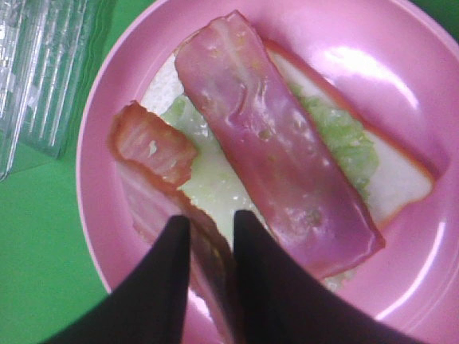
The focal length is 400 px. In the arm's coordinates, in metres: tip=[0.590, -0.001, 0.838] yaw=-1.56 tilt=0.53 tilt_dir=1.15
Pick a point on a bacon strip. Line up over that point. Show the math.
Bacon strip: at (314, 213)
Going straight down, the gripper lands at: (272, 187)
Error right in the image ≈ 0.019 m
Error up in the image ≈ -0.009 m
Image right, in the arm's axes = (cos(yaw), sin(yaw)) = (cos(-1.56), sin(-1.56)) = (0.011, -1.000)
Image up, in the arm's axes = (-sin(yaw), cos(yaw)) = (1.000, 0.011)
Move = error right × image right + error up × image up = 0.019 × (0.011, -1.000) + (-0.009) × (1.000, 0.011) = (-0.009, -0.019) m
New position = tip + move = (0.590, -0.001) + (-0.009, -0.019) = (0.581, -0.020) m
Length of the move = √((-0.009)² + (-0.019)²) = 0.021 m
Lined up already (within 0.02 m)? 0.021 ≥ 0.02, so no
